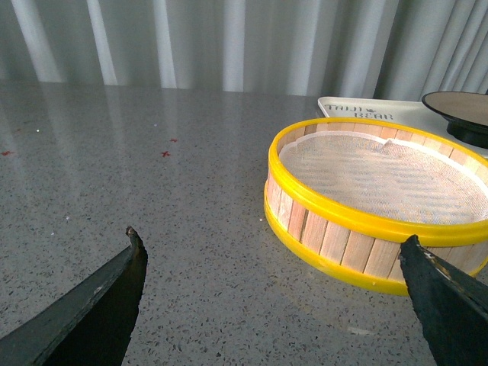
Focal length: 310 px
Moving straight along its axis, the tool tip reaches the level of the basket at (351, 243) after 0.099 meters.
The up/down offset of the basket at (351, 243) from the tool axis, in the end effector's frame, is 0.081 meters down.
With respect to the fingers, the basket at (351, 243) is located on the right.
